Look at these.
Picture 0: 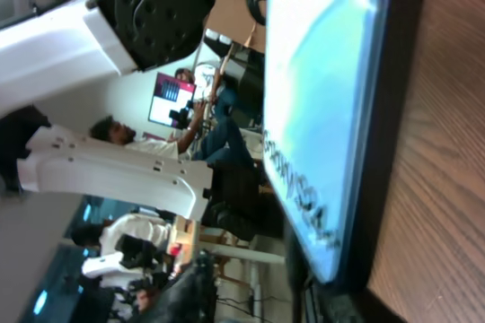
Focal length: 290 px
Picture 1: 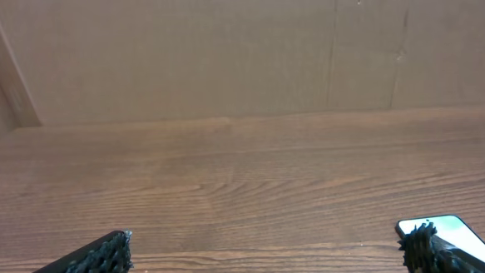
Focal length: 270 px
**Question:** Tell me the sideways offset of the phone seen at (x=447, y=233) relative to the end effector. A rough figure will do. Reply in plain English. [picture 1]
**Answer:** Relative to the jaws, the side-to-side position of the phone seen at (x=447, y=233) is 20 centimetres to the right.

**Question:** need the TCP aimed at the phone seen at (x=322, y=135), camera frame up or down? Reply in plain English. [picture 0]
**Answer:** In my own camera frame, to point at the phone seen at (x=322, y=135) I have to go up.

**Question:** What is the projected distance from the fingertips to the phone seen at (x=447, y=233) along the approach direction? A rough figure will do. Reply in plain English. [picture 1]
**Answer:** The gripper's remaining advance to be level with the phone seen at (x=447, y=233) is 15 centimetres.

